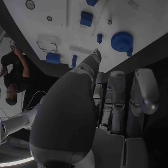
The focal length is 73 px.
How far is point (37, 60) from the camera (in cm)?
39.6
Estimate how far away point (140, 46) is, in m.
0.174
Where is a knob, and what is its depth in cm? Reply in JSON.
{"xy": [122, 39], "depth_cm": 15.9}
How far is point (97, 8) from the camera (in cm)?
10.7
